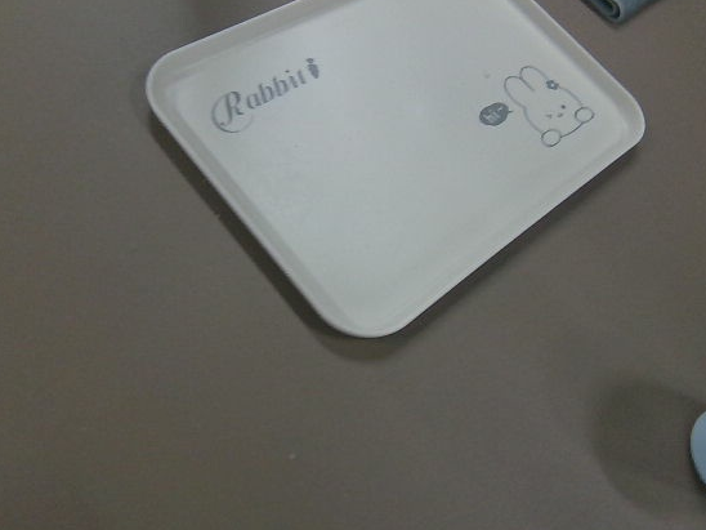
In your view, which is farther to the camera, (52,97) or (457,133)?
(457,133)

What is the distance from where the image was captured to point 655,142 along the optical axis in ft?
1.49

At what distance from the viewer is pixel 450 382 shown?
0.34 metres

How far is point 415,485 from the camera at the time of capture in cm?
31.0

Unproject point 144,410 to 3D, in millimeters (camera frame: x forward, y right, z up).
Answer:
(297, -102, -71)

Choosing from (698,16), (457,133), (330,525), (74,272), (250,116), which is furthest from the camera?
(698,16)

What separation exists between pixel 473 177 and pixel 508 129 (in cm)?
5.4

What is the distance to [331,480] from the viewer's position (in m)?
0.30

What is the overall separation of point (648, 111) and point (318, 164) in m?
0.28

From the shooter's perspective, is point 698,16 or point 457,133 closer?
point 457,133

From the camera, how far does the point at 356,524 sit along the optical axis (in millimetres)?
296

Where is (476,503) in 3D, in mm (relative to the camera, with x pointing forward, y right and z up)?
(313, 64, -124)

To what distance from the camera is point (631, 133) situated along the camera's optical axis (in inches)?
17.38

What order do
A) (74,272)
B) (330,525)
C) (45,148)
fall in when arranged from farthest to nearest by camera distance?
(45,148) → (74,272) → (330,525)

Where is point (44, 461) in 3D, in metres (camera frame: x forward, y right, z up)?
(0.278, -0.142, -0.090)

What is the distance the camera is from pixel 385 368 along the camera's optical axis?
1.090 feet

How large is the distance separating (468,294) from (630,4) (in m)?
0.32

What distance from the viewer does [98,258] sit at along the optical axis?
322 mm

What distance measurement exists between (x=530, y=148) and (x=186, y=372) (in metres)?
0.27

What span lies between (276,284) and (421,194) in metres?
0.11

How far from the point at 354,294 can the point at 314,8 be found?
0.22m

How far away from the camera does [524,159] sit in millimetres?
415

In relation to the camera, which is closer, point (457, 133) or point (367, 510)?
point (367, 510)
